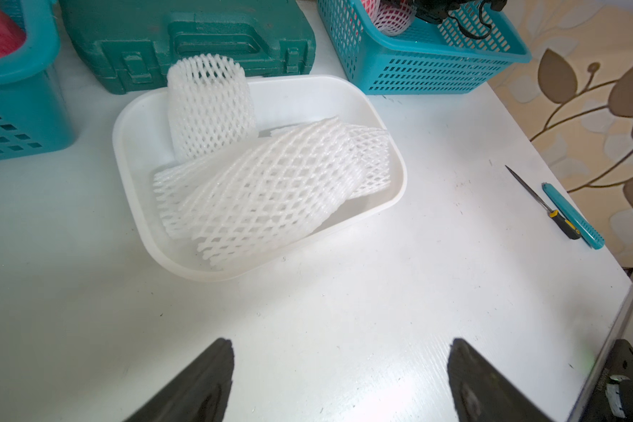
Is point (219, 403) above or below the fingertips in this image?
Below
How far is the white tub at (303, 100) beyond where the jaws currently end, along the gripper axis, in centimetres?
24.9 cm
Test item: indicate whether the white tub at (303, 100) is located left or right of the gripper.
Left
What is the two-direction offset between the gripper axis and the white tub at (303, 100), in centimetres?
Left: 4.5 cm / up: 7.1 cm
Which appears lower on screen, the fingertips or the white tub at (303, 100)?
The fingertips
